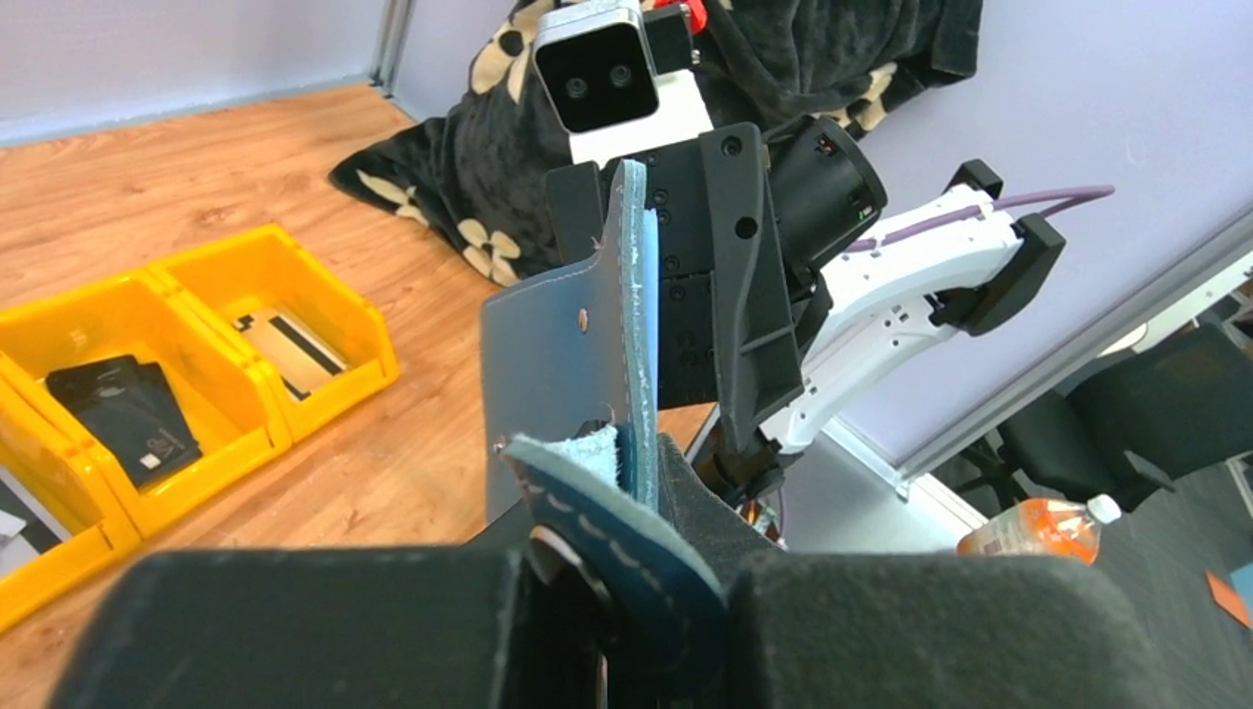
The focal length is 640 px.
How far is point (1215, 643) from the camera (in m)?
2.73
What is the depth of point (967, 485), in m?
2.48
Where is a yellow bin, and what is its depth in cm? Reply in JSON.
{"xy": [115, 318], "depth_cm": 50.6}
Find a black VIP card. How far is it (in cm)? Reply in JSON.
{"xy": [115, 395], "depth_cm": 50.2}
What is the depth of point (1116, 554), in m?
2.81
